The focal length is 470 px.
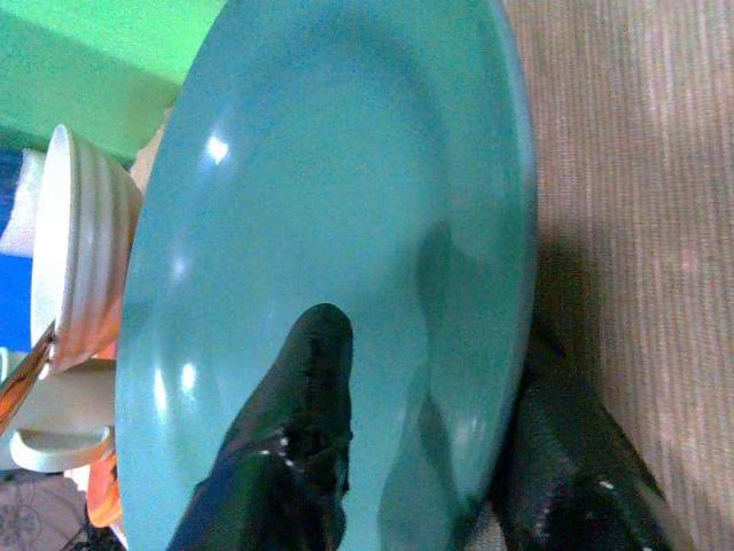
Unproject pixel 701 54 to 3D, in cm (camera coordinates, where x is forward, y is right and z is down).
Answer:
(8.4, 6.0, -3.9)

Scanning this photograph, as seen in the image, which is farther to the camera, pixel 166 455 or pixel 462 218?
pixel 166 455

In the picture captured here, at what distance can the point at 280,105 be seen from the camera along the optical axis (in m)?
0.179

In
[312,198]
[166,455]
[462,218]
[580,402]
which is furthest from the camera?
[166,455]

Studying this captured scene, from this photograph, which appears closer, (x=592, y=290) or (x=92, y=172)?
(x=592, y=290)

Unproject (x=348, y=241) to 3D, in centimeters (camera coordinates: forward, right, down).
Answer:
(13.7, -0.6, -0.8)

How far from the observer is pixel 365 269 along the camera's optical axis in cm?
13.0

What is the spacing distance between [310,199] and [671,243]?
10.4 centimetres

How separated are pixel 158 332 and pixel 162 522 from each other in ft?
0.292

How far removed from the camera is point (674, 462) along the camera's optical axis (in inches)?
3.08

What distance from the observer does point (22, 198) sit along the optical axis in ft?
1.324

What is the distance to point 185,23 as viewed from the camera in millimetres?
248

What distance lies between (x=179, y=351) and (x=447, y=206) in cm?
17.1

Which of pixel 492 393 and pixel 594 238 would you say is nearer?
pixel 492 393

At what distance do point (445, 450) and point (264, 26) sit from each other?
0.160 metres

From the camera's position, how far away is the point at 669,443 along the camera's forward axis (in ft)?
0.259

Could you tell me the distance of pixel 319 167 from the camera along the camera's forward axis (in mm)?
154

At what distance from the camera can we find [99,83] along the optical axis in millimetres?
318

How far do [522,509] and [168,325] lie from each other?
0.207 meters

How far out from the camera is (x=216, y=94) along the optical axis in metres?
0.203

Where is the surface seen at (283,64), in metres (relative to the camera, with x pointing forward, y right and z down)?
(0.170, -0.031, -0.075)

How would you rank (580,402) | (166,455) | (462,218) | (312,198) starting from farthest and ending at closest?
(166,455) → (312,198) → (462,218) → (580,402)
